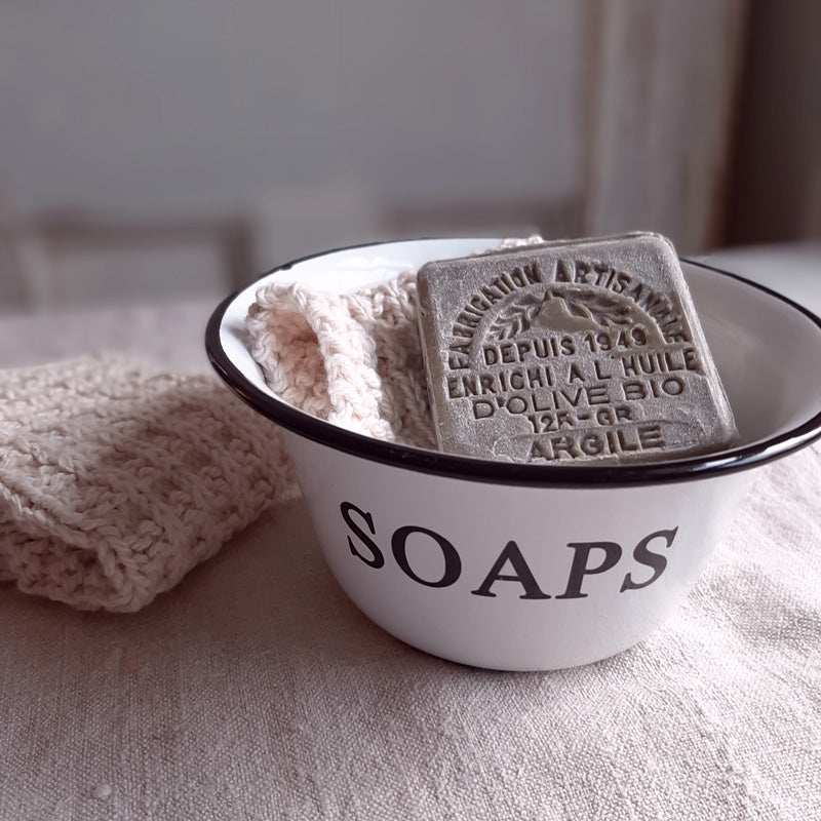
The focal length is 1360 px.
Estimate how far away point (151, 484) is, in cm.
34.0
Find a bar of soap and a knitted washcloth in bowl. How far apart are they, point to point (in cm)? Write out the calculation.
Bar of soap: at (569, 356), depth ≈ 31.7 cm
Knitted washcloth in bowl: at (349, 354), depth ≈ 32.3 cm
Difference across the image ≈ 5.1 cm
Depth difference = 32.3 - 31.7 = 0.6 cm
Distance = sqrt(difference across the image^2 + depth difference^2) = sqrt(5.1^2 + 0.6^2) = 5.1 cm
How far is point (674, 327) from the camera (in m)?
0.320
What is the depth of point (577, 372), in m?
0.315
